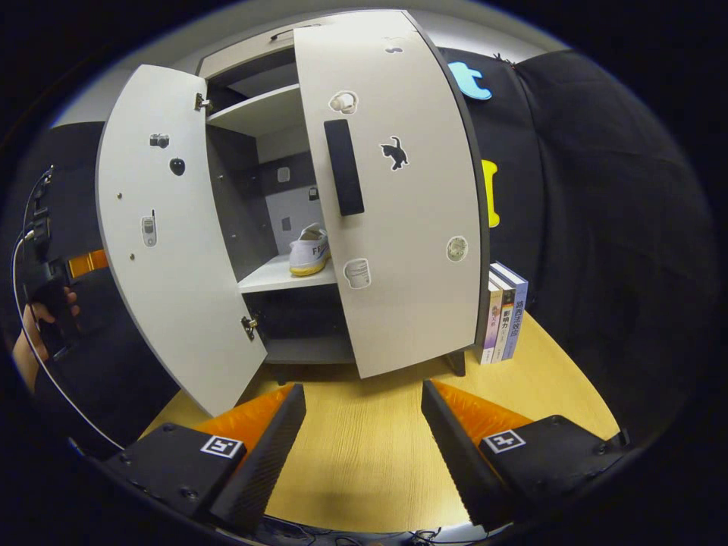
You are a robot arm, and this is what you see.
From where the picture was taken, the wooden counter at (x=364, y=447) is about 35.6 cm away.
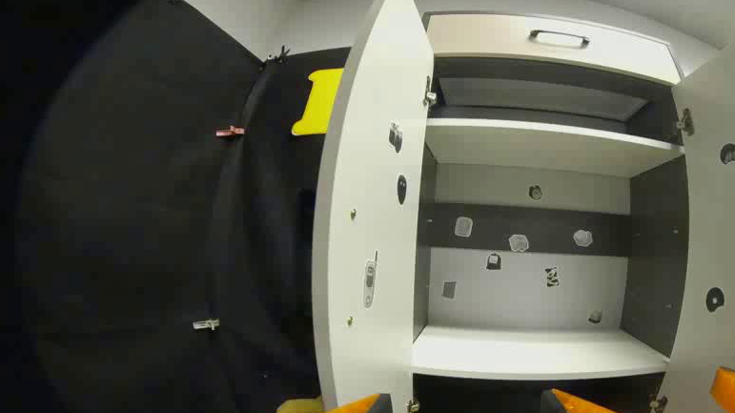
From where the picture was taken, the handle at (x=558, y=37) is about 40.8 cm away.
